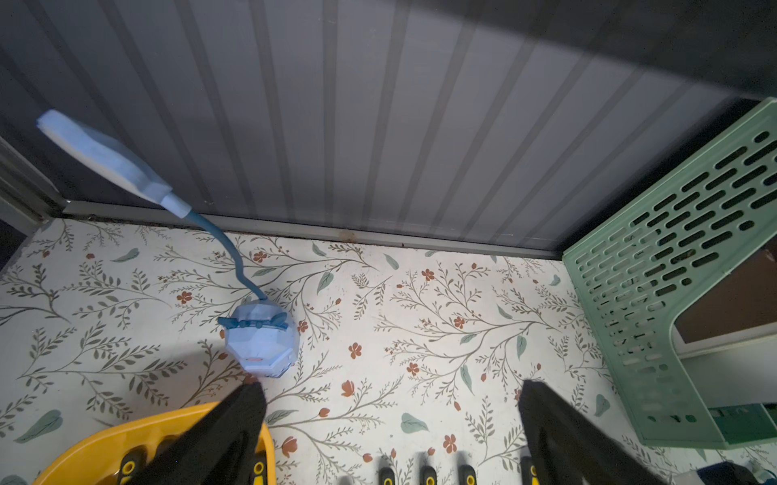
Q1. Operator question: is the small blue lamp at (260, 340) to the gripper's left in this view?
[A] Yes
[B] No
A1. [A] Yes

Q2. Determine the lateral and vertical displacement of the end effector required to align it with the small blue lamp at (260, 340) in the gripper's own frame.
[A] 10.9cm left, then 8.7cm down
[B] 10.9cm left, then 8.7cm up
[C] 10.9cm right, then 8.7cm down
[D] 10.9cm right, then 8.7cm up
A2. [A] 10.9cm left, then 8.7cm down

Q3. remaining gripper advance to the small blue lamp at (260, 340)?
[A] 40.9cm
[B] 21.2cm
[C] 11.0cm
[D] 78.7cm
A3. [C] 11.0cm

